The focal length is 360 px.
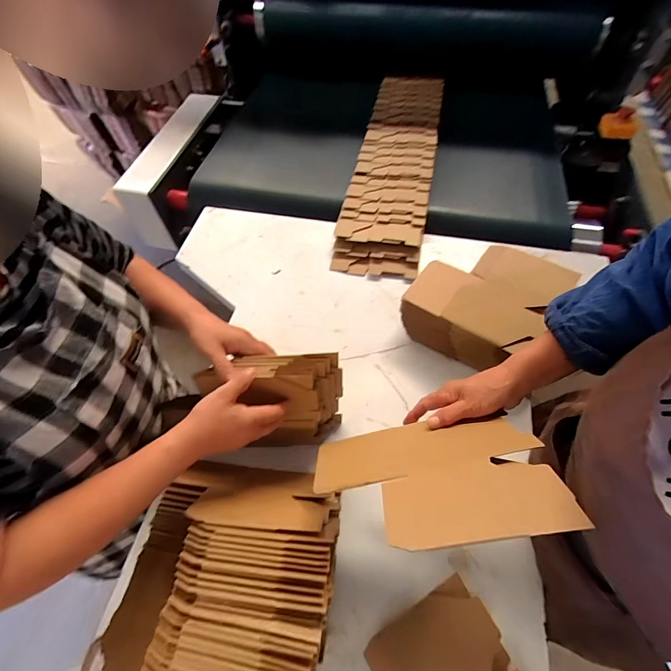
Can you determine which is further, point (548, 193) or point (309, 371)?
point (548, 193)

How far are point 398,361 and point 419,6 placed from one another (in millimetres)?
1189

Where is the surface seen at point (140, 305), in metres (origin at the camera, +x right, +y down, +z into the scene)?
(-0.271, -0.041, 0.497)

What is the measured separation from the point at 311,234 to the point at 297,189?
422mm

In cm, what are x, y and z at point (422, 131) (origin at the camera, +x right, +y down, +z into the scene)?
(26.8, -62.7, 109.9)

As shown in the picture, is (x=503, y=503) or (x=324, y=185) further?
(x=324, y=185)

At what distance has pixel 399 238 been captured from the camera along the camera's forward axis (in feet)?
2.767

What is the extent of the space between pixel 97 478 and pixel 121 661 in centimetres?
22.9

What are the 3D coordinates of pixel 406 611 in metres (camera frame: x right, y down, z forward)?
(0.096, 0.375, 0.486)

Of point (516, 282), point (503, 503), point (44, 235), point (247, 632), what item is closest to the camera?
point (503, 503)

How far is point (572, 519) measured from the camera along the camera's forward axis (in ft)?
0.953

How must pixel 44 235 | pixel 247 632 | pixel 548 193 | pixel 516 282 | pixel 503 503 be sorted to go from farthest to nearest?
pixel 548 193
pixel 516 282
pixel 44 235
pixel 247 632
pixel 503 503

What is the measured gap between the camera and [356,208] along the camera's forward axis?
2.956ft

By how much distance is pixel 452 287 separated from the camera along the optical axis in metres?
0.672

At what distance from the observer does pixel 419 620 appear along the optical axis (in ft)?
1.582

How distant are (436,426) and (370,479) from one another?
123 millimetres

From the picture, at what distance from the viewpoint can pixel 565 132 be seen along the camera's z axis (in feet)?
3.846

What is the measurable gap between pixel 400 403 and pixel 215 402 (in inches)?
14.01

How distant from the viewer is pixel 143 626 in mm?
421

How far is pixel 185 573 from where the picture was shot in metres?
0.384

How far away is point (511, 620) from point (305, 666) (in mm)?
332

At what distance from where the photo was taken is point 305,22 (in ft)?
4.178

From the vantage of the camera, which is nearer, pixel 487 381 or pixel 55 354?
pixel 55 354
